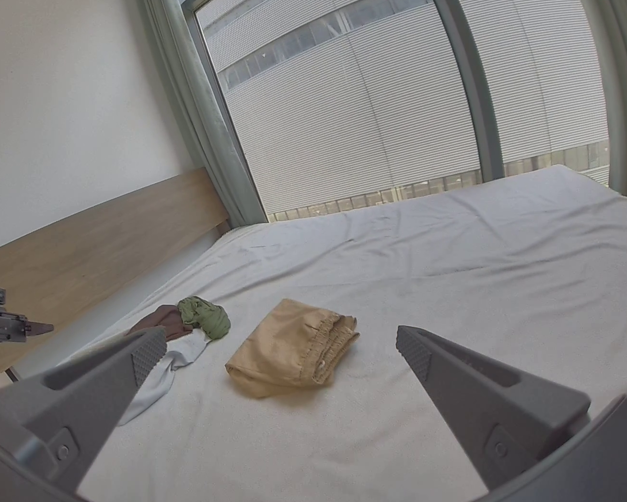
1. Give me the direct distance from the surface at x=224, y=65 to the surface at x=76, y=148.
Approximately 3.5 feet.
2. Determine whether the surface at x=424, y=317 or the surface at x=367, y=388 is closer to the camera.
The surface at x=367, y=388.
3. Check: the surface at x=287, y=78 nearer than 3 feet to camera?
Nope.
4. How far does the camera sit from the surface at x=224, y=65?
Approximately 4.2 feet.
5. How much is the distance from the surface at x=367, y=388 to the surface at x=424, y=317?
Approximately 0.7 feet.
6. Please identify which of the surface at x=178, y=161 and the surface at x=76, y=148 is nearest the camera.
The surface at x=76, y=148.
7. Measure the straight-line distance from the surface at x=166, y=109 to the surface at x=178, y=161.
Approximately 1.2 feet.
